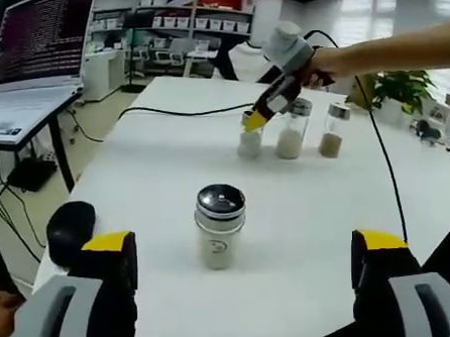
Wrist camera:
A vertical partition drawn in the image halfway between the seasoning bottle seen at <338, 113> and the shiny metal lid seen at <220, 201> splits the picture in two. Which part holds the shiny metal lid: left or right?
Left.
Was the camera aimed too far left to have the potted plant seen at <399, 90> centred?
Yes.
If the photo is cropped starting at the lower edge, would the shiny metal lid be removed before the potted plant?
Yes.
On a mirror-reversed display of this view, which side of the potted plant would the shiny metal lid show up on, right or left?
Right.
